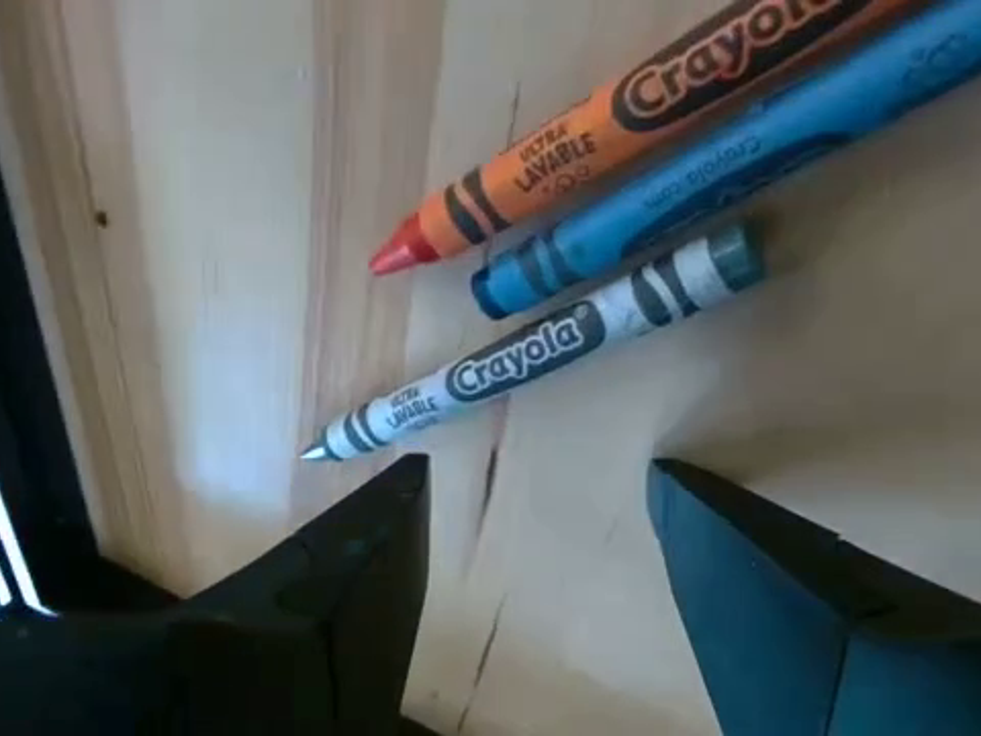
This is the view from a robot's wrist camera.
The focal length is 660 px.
**Question:** Relative to the gripper, how far over to the left or right is the orange crayon at (765, 39)? Use m. Use signs: + is right.
**Answer:** 0.017

**Question:** What translation, sideways and vertical only, points the jaws at the blue crayon at (965, 37)? Use m. Count right and down as positive.
**Answer:** (0.033, -0.064)

**Question:** vertical offset, wrist-cam image, gripper line to the orange crayon at (765, 39)
Use m. Count down as positive.
**Answer:** -0.064

**Question:** What's the planar correction from the current tool axis to the grey-blue crayon at (710, 268)? Use m. Use signs: + is right and down.
**Answer:** (0.016, -0.040)

